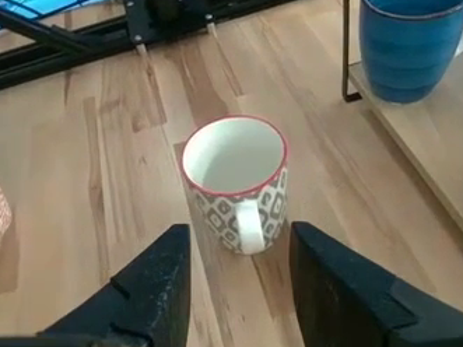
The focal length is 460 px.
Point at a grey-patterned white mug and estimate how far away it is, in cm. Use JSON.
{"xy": [235, 150], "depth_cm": 39.4}
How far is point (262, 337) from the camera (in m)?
0.364
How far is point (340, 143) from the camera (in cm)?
48.1
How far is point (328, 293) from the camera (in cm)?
7.9
